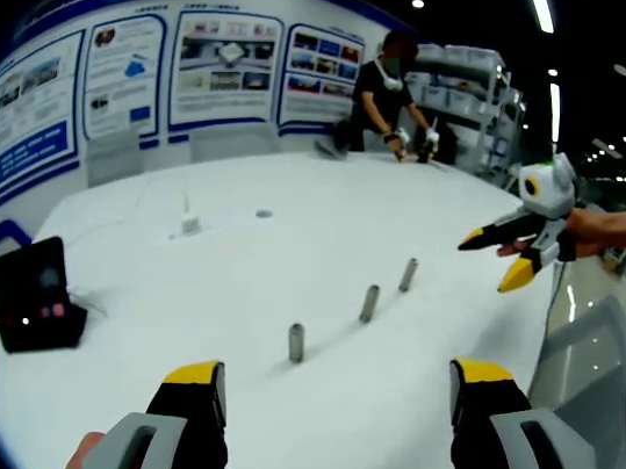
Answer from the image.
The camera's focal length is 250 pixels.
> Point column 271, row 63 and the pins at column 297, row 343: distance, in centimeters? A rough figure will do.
233 cm
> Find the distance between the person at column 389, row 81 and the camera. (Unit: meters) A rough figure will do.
1.25 m
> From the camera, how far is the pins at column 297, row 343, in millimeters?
227 mm
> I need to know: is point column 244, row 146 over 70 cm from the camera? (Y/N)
Y
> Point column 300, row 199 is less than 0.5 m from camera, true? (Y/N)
N
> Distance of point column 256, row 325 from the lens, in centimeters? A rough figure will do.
29 cm
